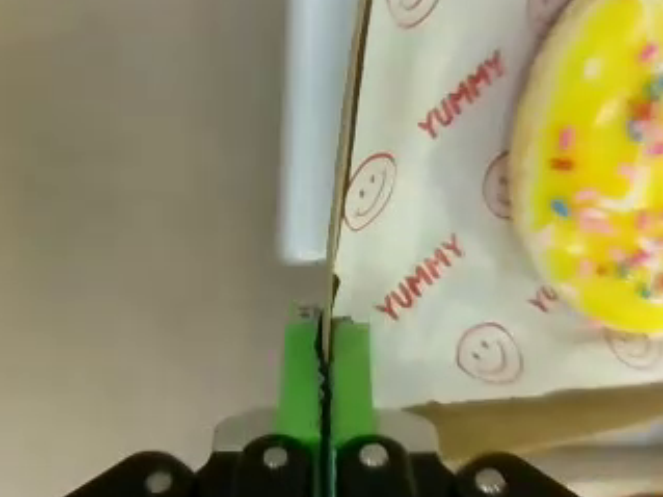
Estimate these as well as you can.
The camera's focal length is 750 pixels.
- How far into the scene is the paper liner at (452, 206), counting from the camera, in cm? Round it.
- 20 cm
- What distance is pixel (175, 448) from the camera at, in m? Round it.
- 0.30 m
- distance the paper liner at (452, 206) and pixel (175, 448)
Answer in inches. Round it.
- 7 in
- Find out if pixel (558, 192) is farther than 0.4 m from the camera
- No
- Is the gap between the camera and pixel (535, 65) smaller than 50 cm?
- Yes
